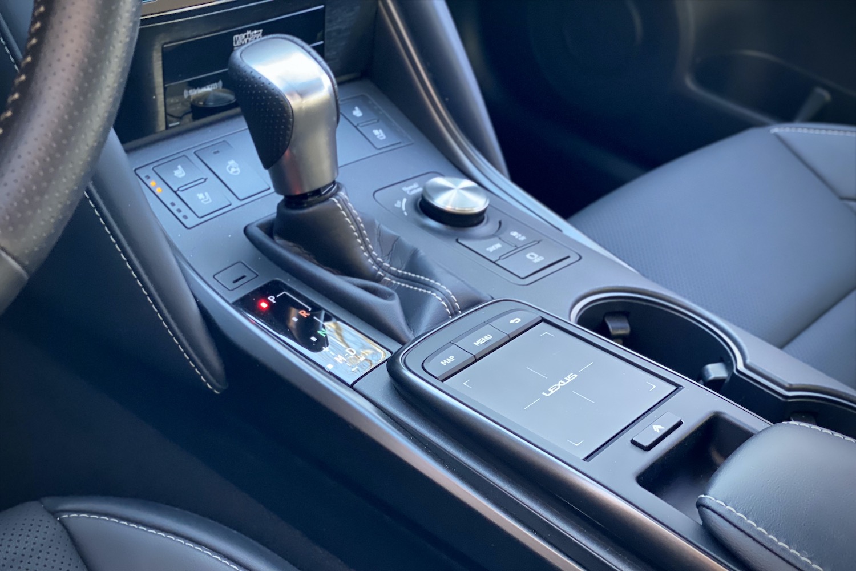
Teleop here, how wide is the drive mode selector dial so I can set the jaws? 37 mm
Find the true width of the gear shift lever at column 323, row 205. 52 mm
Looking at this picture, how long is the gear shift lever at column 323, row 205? 169 mm
